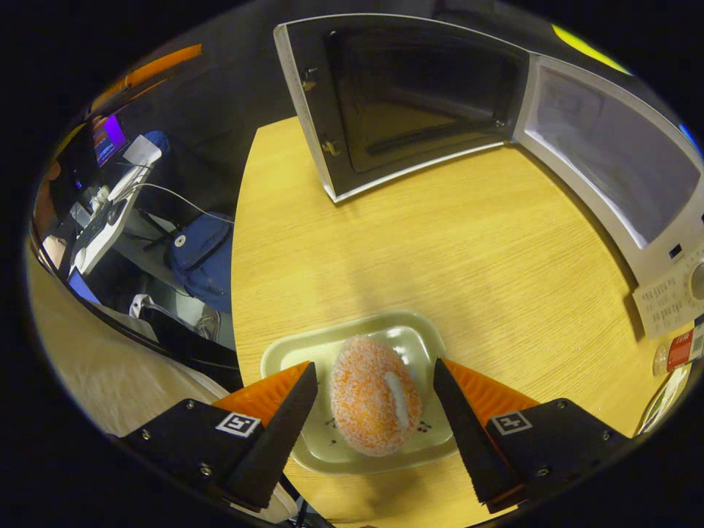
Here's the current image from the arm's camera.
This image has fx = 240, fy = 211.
What depth would a depth sensor at the camera report for the point at (482, 433)? Round it. Answer in a sentence. Answer: That's 6 cm.
What's the range from the camera to the point at (337, 305)? Round it. Answer in a sentence. Answer: It's 19 cm away.
From where this photo was taken, how far away is the point at (270, 407)? Round it. Tell me briefly. Answer: Roughly 9 cm from the viewpoint.
Where along the depth axis is the point at (358, 163), counting from the camera? Round it. Tell me briefly. Answer: Roughly 22 cm.
The point at (270, 407) and the point at (421, 257): distance? Round it. Tell me briefly. Answer: ~18 cm
